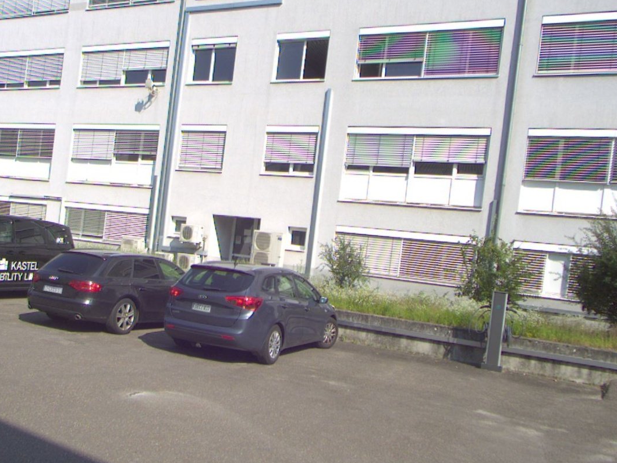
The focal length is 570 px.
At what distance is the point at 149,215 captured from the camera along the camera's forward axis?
70.0 ft

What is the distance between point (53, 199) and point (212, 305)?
677 inches

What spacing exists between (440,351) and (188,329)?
5.86m

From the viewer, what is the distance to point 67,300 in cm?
920

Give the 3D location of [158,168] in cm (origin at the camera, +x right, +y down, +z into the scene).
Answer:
(-565, -228, 2127)

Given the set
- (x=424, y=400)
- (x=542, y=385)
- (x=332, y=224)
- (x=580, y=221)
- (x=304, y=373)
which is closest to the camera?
(x=424, y=400)

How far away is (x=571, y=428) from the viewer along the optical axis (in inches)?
288

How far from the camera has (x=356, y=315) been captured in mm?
12736

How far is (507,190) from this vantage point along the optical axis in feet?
56.6

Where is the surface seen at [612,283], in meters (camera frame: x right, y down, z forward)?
(6.04, 1.03, 12.24)

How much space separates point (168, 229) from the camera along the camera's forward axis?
20.9m

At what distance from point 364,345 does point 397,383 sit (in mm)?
3989

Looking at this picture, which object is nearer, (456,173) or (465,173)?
(456,173)

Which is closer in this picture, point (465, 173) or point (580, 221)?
point (580, 221)

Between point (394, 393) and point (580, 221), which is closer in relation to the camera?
point (394, 393)

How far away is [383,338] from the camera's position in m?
12.5

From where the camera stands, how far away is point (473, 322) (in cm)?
1233

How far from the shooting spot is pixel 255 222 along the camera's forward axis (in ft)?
70.8

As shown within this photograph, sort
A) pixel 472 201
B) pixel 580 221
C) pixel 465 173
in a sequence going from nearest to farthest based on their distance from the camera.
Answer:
pixel 580 221
pixel 472 201
pixel 465 173

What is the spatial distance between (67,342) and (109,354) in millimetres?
949

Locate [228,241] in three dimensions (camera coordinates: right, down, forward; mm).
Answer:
(-3049, 359, 21592)

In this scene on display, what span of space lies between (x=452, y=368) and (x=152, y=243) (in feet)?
43.8

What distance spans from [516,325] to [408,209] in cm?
659
